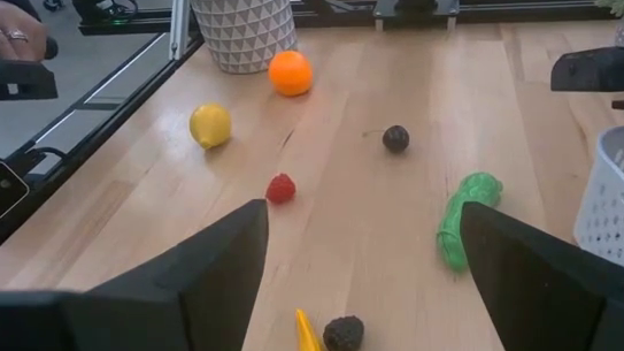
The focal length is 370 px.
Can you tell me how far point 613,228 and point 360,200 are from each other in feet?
0.583

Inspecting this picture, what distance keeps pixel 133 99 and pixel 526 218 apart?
49.5 centimetres

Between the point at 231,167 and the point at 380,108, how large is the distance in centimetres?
17.8

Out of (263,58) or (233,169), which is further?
(263,58)

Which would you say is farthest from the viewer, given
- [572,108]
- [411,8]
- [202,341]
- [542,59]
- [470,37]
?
[411,8]

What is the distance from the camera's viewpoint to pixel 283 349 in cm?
24.6

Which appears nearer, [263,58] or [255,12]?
[255,12]

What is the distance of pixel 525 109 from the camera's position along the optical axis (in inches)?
14.90

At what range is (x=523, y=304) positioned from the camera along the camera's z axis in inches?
3.04

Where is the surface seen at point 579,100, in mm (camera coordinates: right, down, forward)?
(282, -79, 375)

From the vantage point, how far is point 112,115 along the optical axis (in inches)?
19.41

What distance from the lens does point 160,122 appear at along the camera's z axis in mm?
468

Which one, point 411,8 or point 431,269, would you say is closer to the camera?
point 431,269

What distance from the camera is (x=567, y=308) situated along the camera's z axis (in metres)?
0.065

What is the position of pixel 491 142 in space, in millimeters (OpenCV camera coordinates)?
(174, -32, 353)

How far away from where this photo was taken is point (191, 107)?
0.486m

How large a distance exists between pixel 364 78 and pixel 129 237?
1.048 feet

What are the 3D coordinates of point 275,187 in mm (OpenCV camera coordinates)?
(-32, 10, 329)

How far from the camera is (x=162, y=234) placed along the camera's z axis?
0.334 metres

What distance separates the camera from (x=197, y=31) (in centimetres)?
63.3

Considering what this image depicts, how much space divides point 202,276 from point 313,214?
0.258 metres

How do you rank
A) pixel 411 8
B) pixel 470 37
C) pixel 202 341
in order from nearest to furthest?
pixel 202 341
pixel 470 37
pixel 411 8

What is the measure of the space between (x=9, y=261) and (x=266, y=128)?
26.3cm
